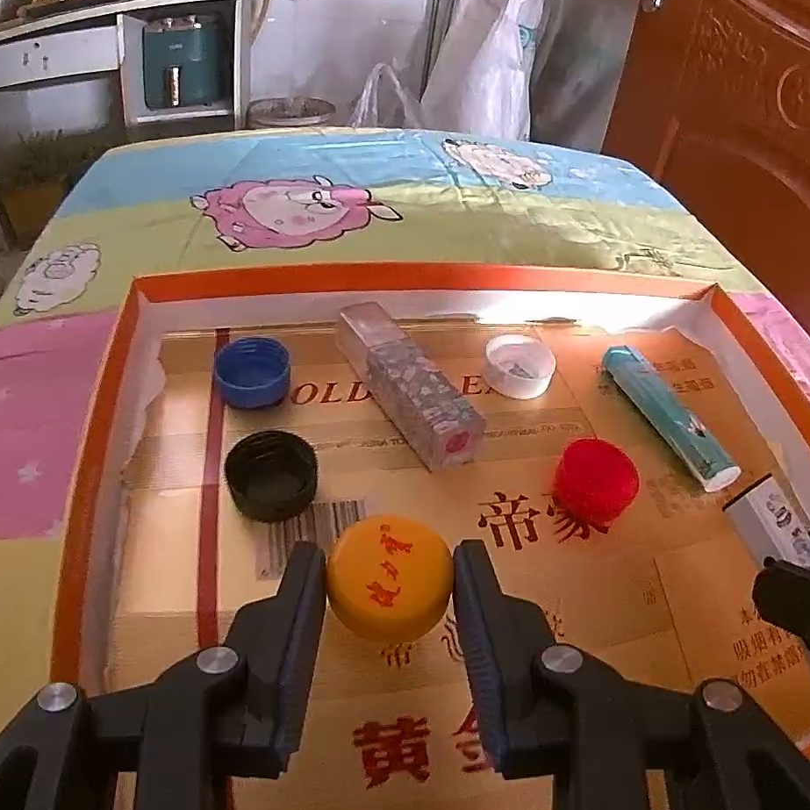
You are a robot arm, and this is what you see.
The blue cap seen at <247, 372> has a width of 30 mm.
